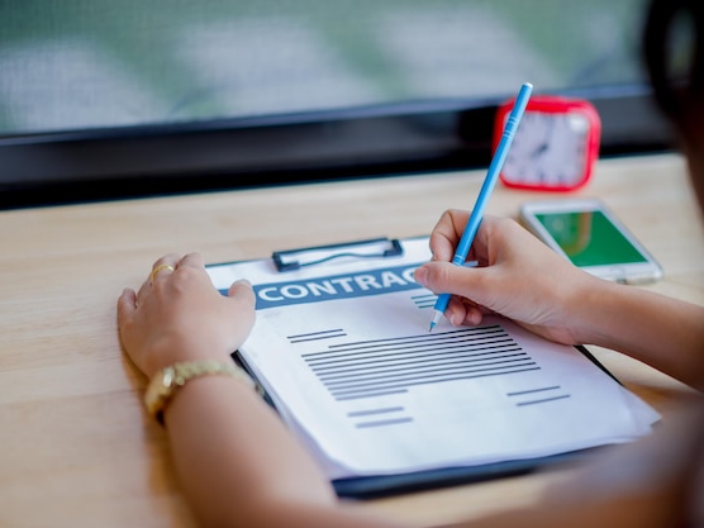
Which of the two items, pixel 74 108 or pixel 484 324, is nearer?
pixel 484 324

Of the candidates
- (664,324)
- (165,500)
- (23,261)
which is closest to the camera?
(165,500)

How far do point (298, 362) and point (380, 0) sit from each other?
1.70 feet

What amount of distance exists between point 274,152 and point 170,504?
56 cm

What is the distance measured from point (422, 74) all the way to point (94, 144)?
39 centimetres

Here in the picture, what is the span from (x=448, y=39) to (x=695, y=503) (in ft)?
2.54

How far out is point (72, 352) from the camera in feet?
2.78

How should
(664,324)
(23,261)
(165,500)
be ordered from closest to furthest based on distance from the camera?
(165,500), (664,324), (23,261)

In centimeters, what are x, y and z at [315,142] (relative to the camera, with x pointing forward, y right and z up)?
(118, -4, 14)

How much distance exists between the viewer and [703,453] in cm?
55

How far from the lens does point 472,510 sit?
69 cm

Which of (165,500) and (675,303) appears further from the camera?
(675,303)

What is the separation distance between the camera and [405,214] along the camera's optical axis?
1.11 m

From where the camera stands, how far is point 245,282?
0.91 m

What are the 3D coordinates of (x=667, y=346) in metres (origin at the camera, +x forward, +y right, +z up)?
(0.83, 0.25, -0.07)

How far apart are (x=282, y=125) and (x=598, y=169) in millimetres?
382

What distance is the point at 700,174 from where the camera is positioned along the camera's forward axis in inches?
23.6

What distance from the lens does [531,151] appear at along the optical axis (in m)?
1.16

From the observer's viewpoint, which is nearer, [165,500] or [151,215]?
[165,500]

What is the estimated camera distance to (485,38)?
1.23m

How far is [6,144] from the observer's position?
107cm

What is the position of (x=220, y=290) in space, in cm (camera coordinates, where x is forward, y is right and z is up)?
(91, -12, -2)

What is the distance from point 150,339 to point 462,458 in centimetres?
26
